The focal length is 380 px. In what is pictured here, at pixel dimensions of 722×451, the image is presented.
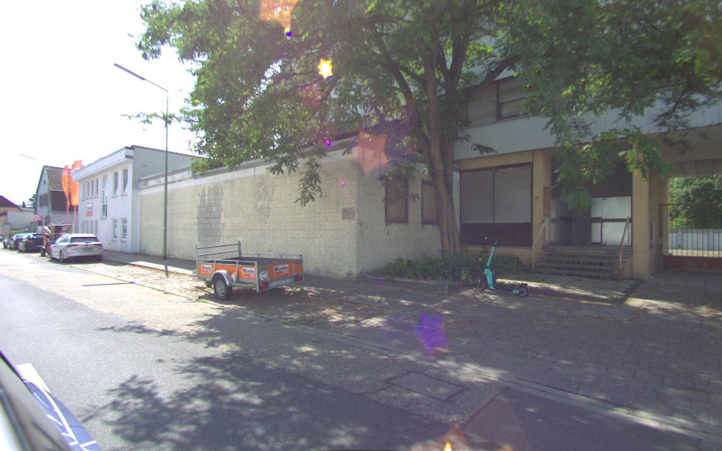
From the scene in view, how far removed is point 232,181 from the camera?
15087 mm

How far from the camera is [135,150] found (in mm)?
22646

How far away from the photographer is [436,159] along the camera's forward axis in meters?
10.2

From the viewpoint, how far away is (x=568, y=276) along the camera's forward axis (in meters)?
11.3

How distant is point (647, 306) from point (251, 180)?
480 inches

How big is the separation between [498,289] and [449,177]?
361cm

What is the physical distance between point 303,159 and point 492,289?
271 inches

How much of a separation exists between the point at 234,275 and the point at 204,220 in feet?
29.2

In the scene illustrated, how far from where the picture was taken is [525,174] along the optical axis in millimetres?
13200

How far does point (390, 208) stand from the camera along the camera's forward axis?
11.7 metres

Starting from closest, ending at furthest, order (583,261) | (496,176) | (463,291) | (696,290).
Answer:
(463,291) < (696,290) < (583,261) < (496,176)

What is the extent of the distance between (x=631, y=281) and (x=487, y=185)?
5.38 metres

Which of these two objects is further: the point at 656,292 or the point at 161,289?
the point at 161,289

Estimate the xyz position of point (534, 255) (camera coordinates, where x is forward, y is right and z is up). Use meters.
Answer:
(11.64, 5.58, -0.95)

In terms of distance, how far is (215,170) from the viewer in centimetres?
1621

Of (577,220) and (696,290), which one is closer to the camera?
(696,290)

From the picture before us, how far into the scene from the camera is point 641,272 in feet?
35.8

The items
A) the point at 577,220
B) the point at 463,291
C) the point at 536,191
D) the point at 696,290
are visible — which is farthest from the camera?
the point at 577,220

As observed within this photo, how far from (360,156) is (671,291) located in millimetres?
8599

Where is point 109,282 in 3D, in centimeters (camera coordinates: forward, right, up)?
(1182, -774, -179)

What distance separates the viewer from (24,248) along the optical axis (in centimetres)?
2762

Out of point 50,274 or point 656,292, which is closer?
point 656,292

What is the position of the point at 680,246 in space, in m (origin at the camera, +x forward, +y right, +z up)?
(14.08, 12.21, -0.83)
